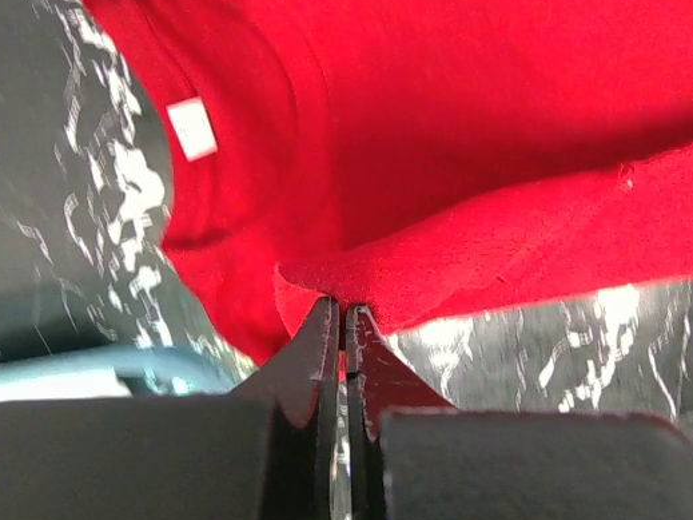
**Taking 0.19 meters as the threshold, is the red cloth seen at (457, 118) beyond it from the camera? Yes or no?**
yes

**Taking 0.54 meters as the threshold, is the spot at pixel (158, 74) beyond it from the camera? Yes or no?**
no

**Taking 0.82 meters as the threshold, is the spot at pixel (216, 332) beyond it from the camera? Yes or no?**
no

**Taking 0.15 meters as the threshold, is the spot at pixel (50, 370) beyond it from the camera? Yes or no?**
yes

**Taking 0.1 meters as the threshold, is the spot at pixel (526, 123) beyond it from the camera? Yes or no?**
yes

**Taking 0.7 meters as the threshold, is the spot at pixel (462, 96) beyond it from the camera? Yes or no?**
no

